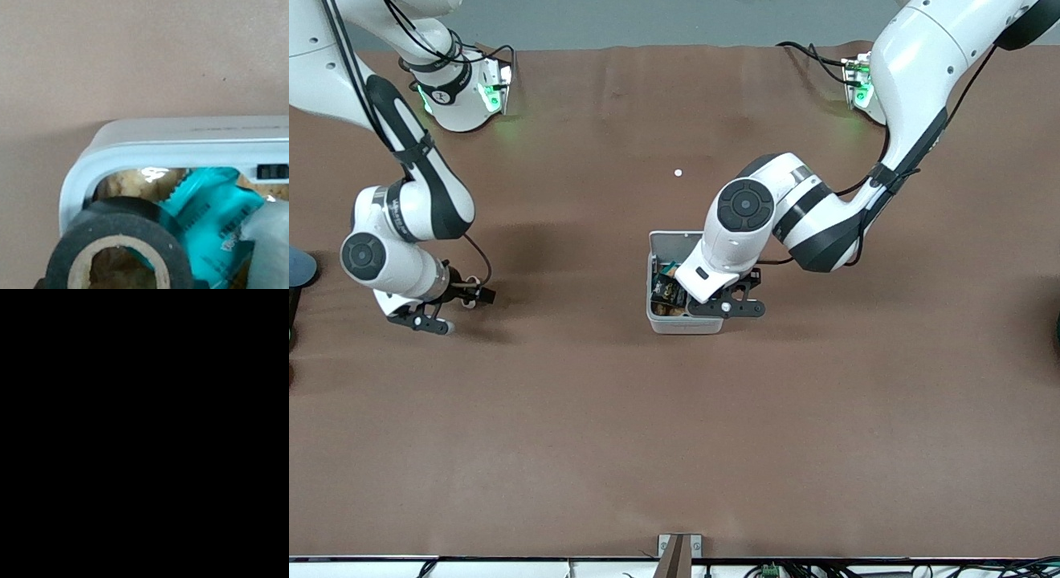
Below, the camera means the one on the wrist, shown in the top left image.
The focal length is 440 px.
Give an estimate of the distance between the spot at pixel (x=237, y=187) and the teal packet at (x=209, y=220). 1.6 centimetres
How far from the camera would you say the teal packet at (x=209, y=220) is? 16.1 centimetres
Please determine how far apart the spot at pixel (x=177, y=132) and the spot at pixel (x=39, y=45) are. 11.7 centimetres
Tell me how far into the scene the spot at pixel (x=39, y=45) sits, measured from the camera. 25.3 centimetres
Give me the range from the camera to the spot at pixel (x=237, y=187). 16.1 centimetres
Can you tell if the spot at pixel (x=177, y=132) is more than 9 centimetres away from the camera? yes
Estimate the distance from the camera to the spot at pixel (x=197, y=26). 25.5 centimetres
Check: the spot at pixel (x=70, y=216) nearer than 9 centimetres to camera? no
